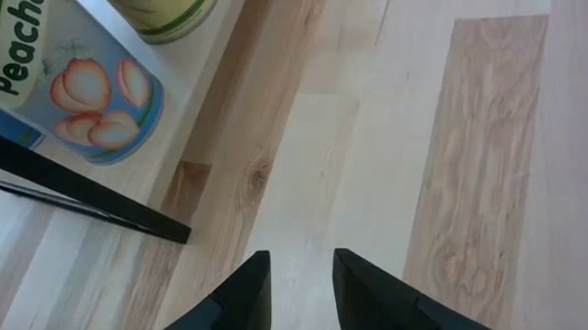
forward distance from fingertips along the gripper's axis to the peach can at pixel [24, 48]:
6.2 cm
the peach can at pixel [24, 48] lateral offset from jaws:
11.0 cm left
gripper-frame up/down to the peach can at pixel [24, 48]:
6.5 cm up
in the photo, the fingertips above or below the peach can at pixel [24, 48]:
below
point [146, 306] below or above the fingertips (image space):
below
